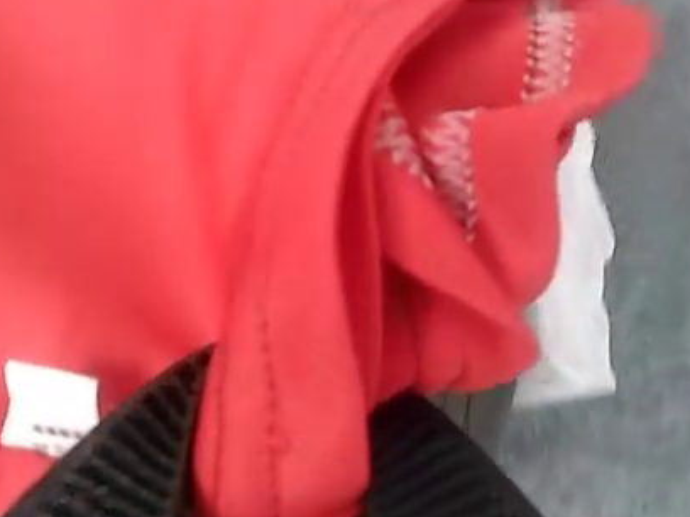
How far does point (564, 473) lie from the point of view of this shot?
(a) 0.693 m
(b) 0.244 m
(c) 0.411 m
b
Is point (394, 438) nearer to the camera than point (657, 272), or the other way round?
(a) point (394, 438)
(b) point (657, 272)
a
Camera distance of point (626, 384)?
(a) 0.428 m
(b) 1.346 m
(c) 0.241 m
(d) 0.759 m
c
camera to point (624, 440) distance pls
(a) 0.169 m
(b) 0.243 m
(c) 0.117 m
b
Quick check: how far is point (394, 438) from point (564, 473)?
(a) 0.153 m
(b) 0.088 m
a
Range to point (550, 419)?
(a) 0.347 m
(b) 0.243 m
b
